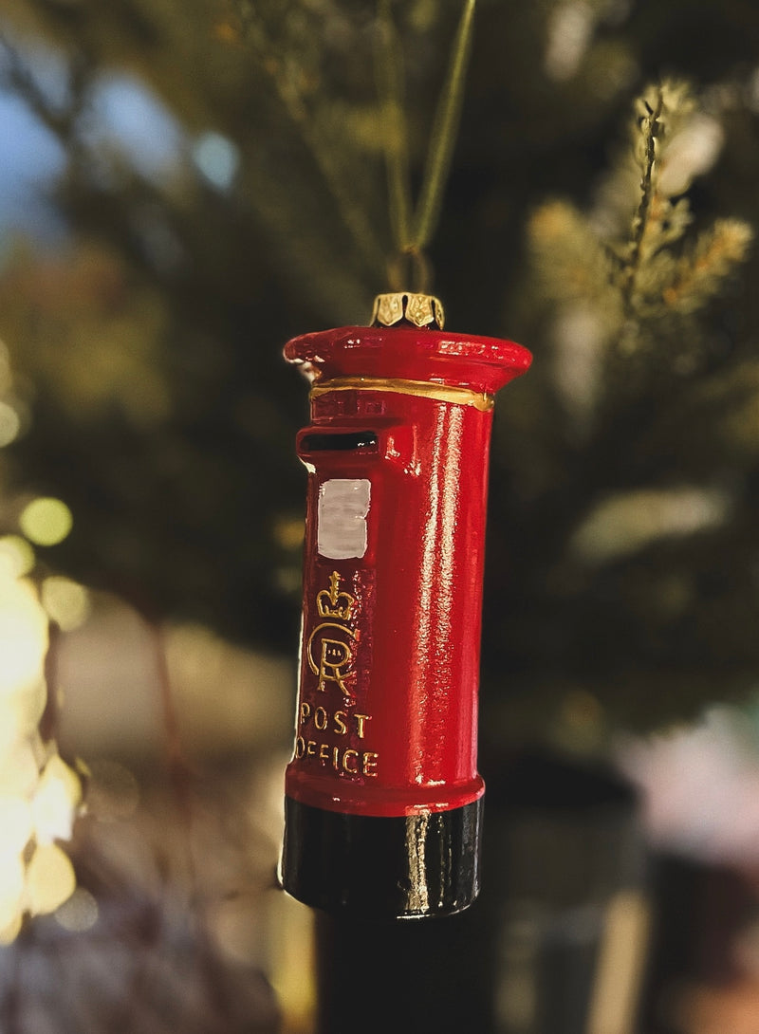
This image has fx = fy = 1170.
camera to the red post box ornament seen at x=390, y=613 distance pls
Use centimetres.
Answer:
21.7
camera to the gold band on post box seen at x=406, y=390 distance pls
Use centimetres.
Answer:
21.4
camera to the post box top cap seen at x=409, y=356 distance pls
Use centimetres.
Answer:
21.0
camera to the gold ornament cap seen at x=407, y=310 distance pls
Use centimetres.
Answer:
21.8
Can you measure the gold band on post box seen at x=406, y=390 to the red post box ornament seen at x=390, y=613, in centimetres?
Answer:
4.1
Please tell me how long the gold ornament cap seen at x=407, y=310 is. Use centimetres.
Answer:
1.3
